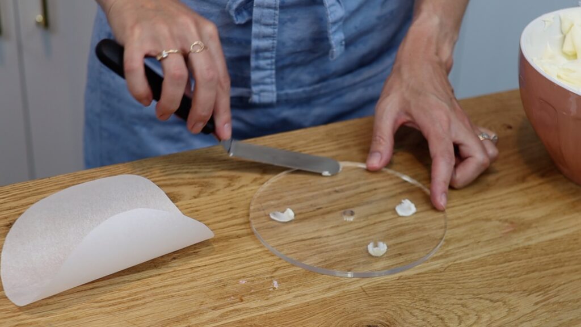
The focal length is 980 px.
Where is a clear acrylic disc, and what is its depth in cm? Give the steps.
Pixel: (347, 221)
Opposite edges: (249, 214), (445, 228)
Span in the image = √((445 − 249)² + (228 − 214)²) = 196 px
Real span ≈ 15.6 cm
Depth = focal length × real span / span in the image = 980 × 15.6 / 196 = 78.0 cm
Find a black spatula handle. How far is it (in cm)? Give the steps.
Pixel: (154, 80)
Opposite edges: (97, 44), (214, 130)
Span in the image = √((214 − 97)² + (130 − 44)²) = 145 px
Real span ≈ 11.7 cm
Depth = focal length × real span / span in the image = 980 × 11.7 / 145 = 79.1 cm
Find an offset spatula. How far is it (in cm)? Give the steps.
Pixel: (232, 145)
Opposite edges: (96, 49), (335, 173)
Span in the image = √((335 − 96)² + (173 − 49)²) = 269 px
Real span ≈ 22.9 cm
Depth = focal length × real span / span in the image = 980 × 22.9 / 269 = 83.4 cm
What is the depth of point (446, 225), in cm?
78.8
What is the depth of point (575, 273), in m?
0.749
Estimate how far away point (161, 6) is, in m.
0.810
